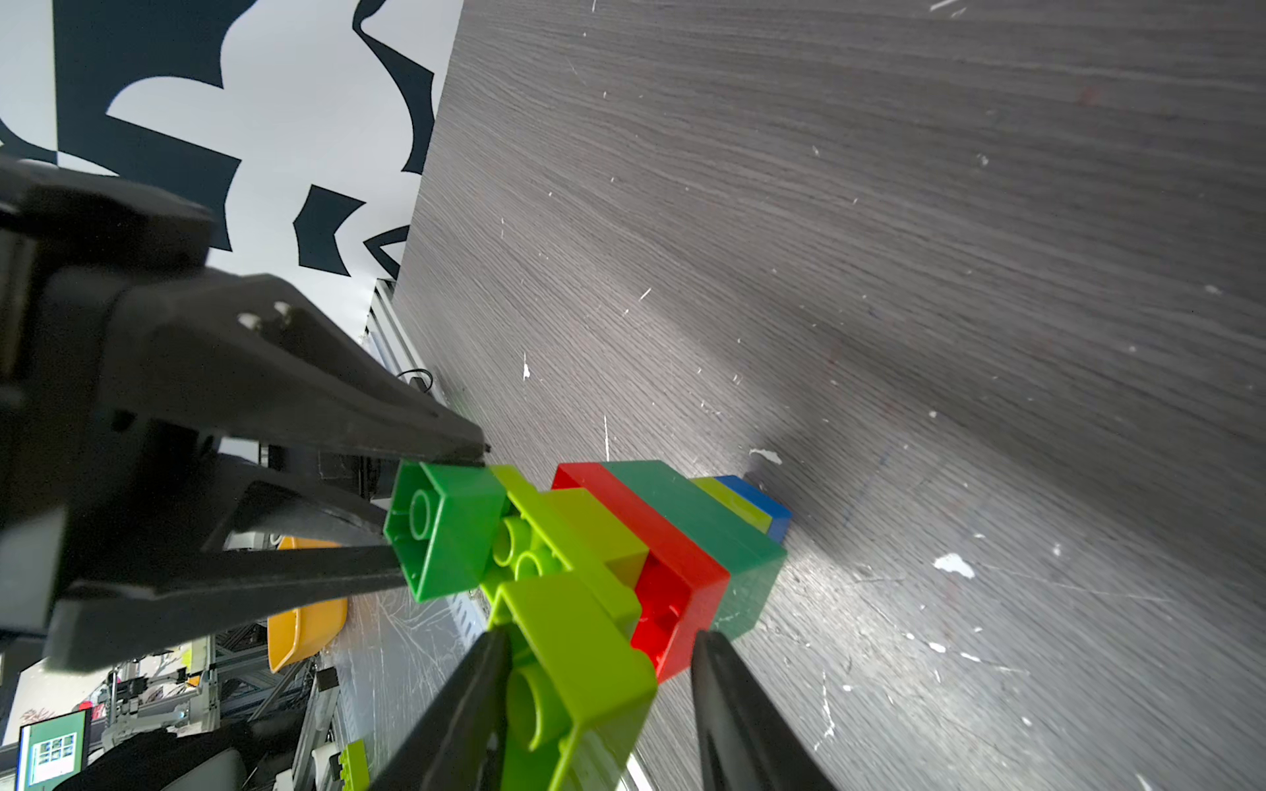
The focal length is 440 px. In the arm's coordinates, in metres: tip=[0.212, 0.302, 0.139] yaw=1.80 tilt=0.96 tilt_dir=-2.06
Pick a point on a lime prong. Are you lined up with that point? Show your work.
Lime prong: pixel (577, 658)
Spot straight below the gripper: (695, 618)
Offset right in the image ≈ 0.006 m (measured in the arm's xy plane; from this camera angle, the point appears left of the landing spot)
Offset up in the image ≈ 0.005 m (measured in the arm's xy plane; from this camera angle, the point appears below the landing spot)
Image right, in the arm's axes = (cos(yaw), sin(yaw)) = (cos(1.80), sin(1.80)) = (-0.227, 0.974)
Image up, in the arm's axes = (-sin(yaw), cos(yaw)) = (-0.974, -0.227)
Move = offset right · image right + offset up · image up = 0.006 · (-0.227, 0.974) + 0.005 · (-0.974, -0.227) = (-0.006, 0.005) m
New position = tip + move = (0.212, 0.302) + (-0.006, 0.005) = (0.206, 0.307) m
Distance to move = √((-0.006)² + 0.005²) = 0.008 m
Lined up (within 0.02 m)? 0.008 < 0.02, so yes
